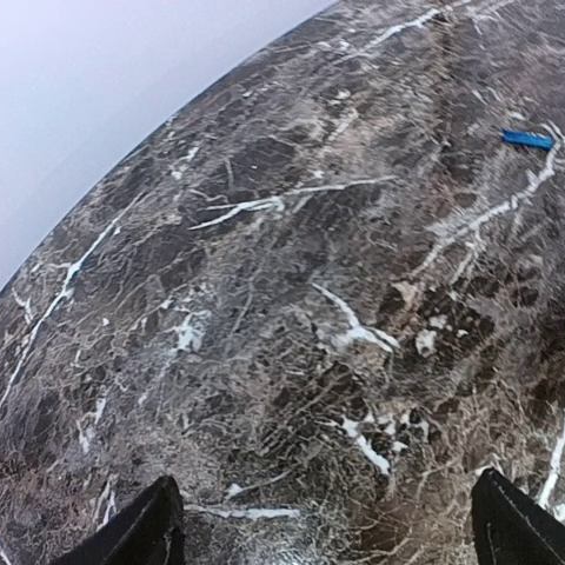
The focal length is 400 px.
1. Along the gripper's pointing direction, how far is the fingertip plane from the blue battery at <519, 138>? Report lengths in mm. Answer in a sentence.
To be level with the blue battery at <519, 138>, the gripper must still advance 246 millimeters.
2. What is the two-direction offset between the gripper axis and the blue battery at <519, 138>? Report lengths in mm. Answer in a sentence.
In the plane normal to the approach direction, the tool must move to align with the blue battery at <519, 138> by 157 millimeters to the right and 79 millimeters up.
